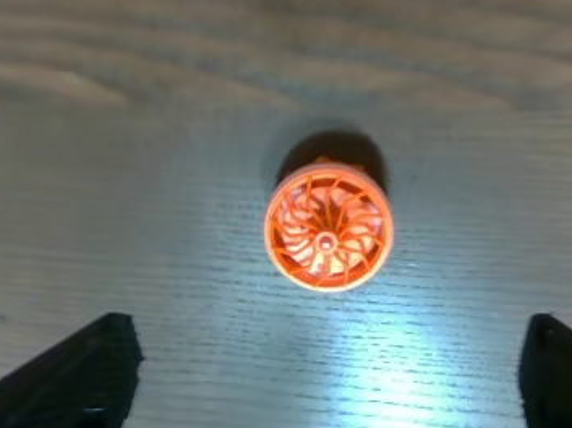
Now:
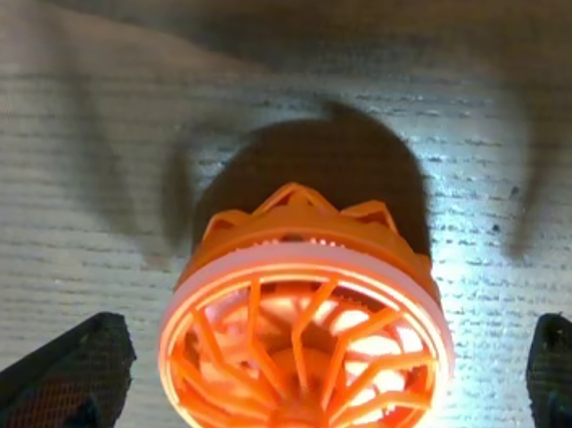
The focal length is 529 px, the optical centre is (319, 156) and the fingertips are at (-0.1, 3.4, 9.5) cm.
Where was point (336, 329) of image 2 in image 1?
[342, 202]
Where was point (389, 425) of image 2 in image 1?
[367, 256]
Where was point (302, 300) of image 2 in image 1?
[328, 190]
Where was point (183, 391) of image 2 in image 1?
[274, 242]
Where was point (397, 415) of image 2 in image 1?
[371, 250]
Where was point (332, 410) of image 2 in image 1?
[341, 230]
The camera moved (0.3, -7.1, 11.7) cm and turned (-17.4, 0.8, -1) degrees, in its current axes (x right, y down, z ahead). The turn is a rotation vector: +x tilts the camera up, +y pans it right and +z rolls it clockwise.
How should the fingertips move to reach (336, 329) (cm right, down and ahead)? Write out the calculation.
Same point in image 1: (342, 202)
Lens distortion: small
With the camera's turn undone = (342, 202) rotated by (17.4, -0.8, 1) degrees = (336, 40)
Disparity in y = 40 − 329 = -289 px
Pixels from centre = 40 − 156 = -116 px
Depth = (focal length × move down − pixels from centre × move ahead) ÷ disparity = (529 × (-7.1) − (-116) × 11.7) ÷ (-289) = (-3755.9 − (-1357.2)) ÷ (-289) = -2398.7 ÷ (-289) = 8.3 cm
Right of the camera = (x − centre x) × depth ÷ focal length = (336 − 319) × 8.3 ÷ 529 = 0.3 cm
Down from the camera = (y − centre y) × depth ÷ focal length = (329 − 156) × 8.3 ÷ 529 = 2.7 cm
Offset = (right, down, depth) − fingertips = (0.3, 2.7, 8.3) − (-0.1, 3.4, 9.5) = (0.4, -0.7, -1.2) cm
If I closed now, would that point be between the fingertips? maybe
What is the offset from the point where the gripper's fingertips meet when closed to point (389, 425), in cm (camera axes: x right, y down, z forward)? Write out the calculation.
Same point in image 1: (367, 256)
Lens distortion: small
With the camera's turn undone = (367, 256) rotated by (17.4, -0.8, 1) degrees = (359, 95)
Disparity in y = 95 − 425 = -330 px
Pixels from centre = 95 − 156 = -61 px
Depth = (focal length × move down − pixels from centre × move ahead) ÷ disparity = (529 × (-7.1) − (-61) × 11.7) ÷ (-330) = (-3755.9 − (-713.7)) ÷ (-330) = -3042.2 ÷ (-330) = 9.2 cm
Right of the camera = (x − centre x) × depth ÷ focal length = (389 − 319) × 9.2 ÷ 529 = 1.2 cm
Down from the camera = (y − centre y) × depth ÷ focal length = (425 − 156) × 9.2 ÷ 529 = 4.7 cm
Offset = (right, down, depth) − fingertips = (1.2, 4.7, 9.2) − (-0.1, 3.4, 9.5) = (1.3, 1.3, -0.3) cm
If I closed now, would that point be between the fingertips? maybe
